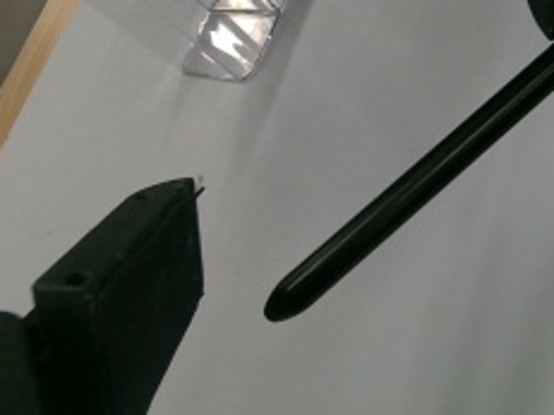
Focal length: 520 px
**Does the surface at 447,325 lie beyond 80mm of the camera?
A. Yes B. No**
A. Yes

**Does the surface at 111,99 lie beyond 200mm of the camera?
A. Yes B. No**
A. Yes

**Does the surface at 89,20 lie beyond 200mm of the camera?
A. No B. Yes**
B. Yes

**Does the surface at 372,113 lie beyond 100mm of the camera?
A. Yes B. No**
A. Yes

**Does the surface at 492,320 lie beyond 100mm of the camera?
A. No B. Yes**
B. Yes

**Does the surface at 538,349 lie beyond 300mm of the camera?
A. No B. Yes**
A. No

